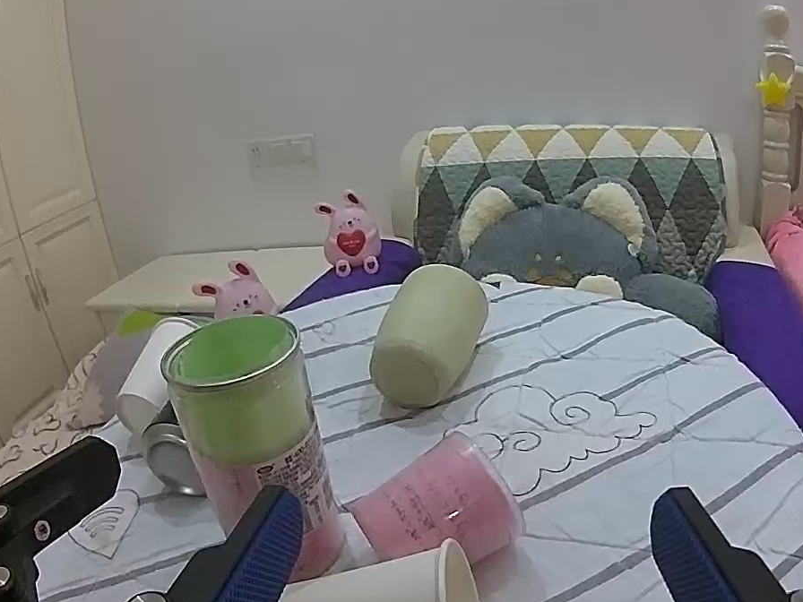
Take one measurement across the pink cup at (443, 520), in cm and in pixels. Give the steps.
Real span ≈ 5.6 cm
Edges: (405, 468), (473, 561)
Span in pixels = √((473 − 405)² + (561 − 468)²) = 115 px
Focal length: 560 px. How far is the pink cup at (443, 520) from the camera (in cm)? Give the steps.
Depth = focal length × real span / span in pixels = 560 × 5.6 / 115 = 27.3 cm
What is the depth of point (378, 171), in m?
1.388
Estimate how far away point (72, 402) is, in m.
1.224
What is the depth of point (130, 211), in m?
1.682
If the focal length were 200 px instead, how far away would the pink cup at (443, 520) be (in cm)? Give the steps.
Depth = focal length × real span / span in pixels = 200 × 5.6 / 115 = 9.7 cm
